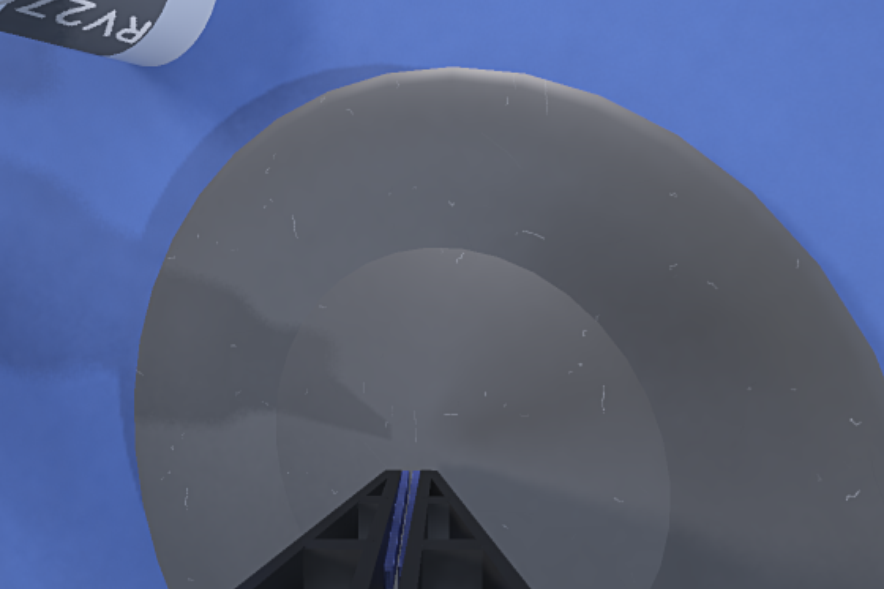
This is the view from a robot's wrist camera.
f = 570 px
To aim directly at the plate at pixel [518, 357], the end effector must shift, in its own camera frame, up.
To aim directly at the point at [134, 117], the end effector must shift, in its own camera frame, up.
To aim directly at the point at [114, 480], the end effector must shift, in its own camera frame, down.
